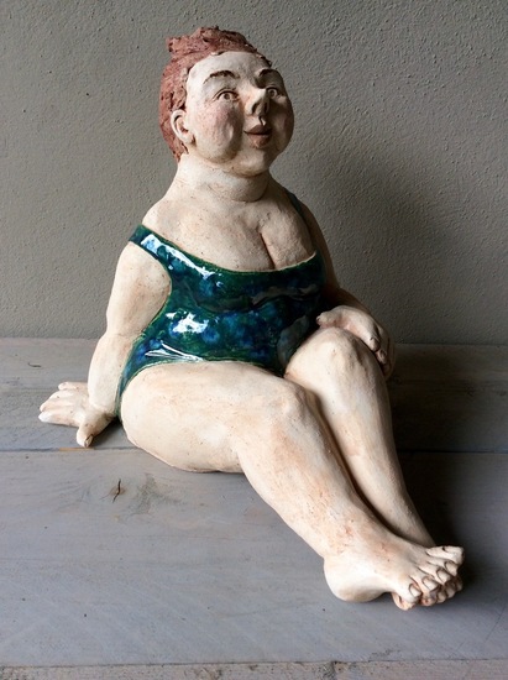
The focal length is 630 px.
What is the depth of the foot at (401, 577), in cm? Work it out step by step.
Edge pixels: (323, 559), (458, 578)
True size ≈ 8.6 cm
Size in the image = √((458 − 323)² + (578 − 559)²) = 136 px
Depth = focal length × true size ÷ size in the image = 630 × 8.6 ÷ 136 = 39.8 cm
